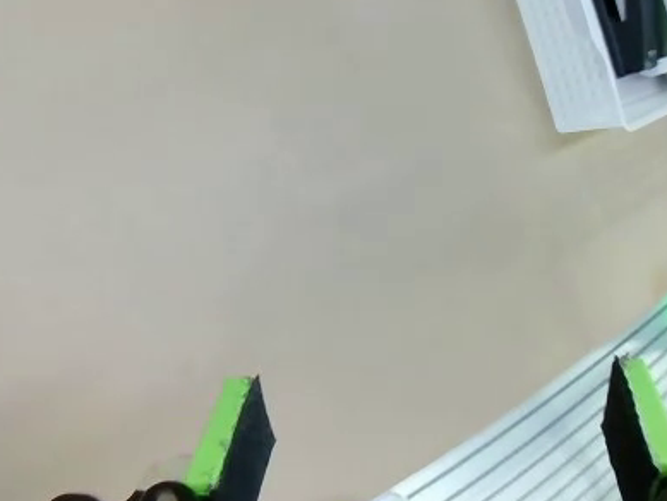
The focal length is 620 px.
| more remote of the spot at pixel (112, 292) and the slim black stapler at (623, 16) | The slim black stapler at (623, 16). |
| which farther the spot at pixel (364, 181) or the spot at pixel (139, 160) | The spot at pixel (364, 181). |
| the spot at pixel (379, 52) depth (from camera) | 401 millimeters. |
